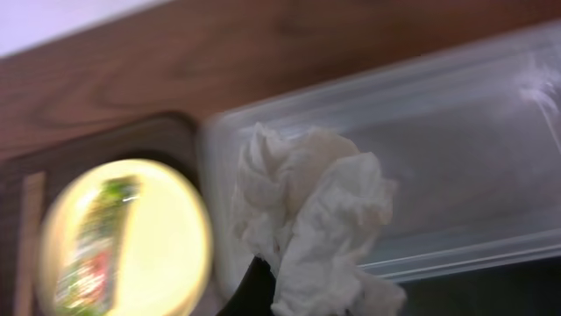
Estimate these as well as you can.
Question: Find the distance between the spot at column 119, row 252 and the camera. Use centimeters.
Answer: 30.4

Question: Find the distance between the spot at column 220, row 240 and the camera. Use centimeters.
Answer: 28.9

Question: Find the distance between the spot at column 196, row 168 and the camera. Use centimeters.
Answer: 30.6

